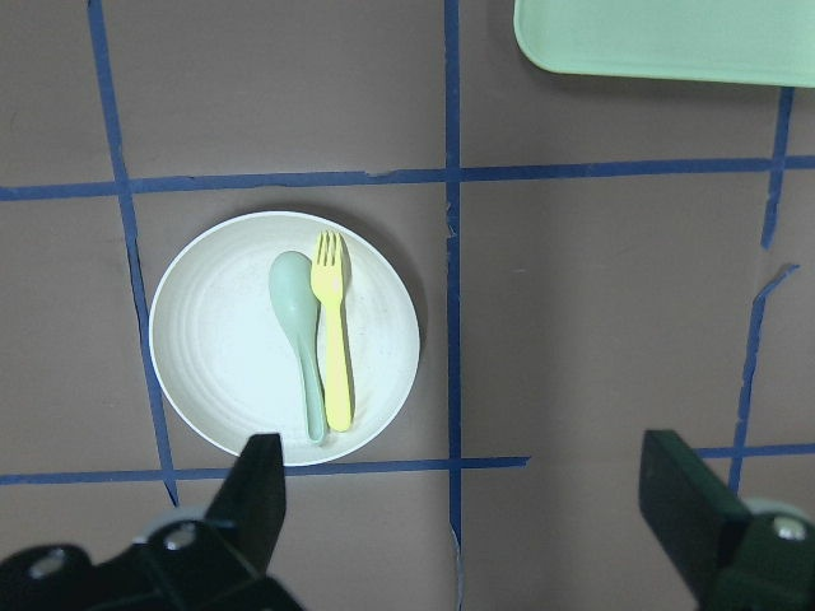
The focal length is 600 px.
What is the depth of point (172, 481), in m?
0.50
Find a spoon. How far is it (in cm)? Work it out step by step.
Pixel: (296, 304)
Edge pixels: (285, 253), (320, 442)
Size in the image = √((320 − 285)² + (442 − 253)²) = 192 px
True size ≈ 15.1 cm
Distance from the camera = focal length × true size / size in the image = 600 × 15.1 / 192 = 47.2 cm
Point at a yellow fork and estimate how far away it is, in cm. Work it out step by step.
Pixel: (326, 264)
Edge pixels: (325, 232), (335, 429)
Size in the image = √((335 − 325)² + (429 − 232)²) = 197 px
True size ≈ 15.5 cm
Distance from the camera = focal length × true size / size in the image = 600 × 15.5 / 197 = 47.2 cm
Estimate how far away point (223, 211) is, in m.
0.44
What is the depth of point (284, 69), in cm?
41.5
